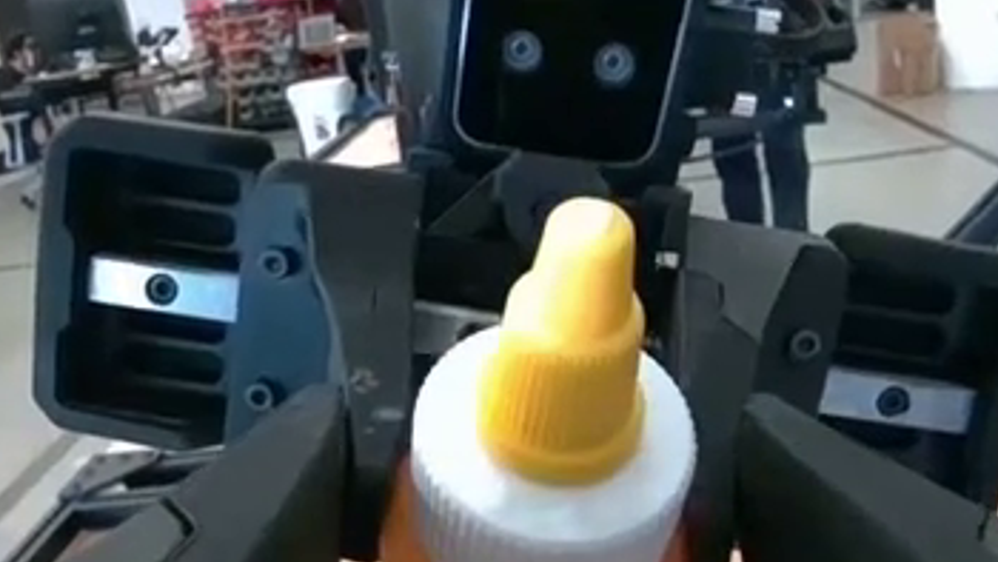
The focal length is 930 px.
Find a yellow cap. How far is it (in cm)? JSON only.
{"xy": [563, 375], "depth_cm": 8.0}
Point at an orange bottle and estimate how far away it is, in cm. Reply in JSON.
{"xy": [528, 534], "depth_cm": 8.2}
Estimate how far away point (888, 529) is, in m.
0.074
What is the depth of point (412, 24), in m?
0.247
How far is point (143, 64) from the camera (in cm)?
539.8
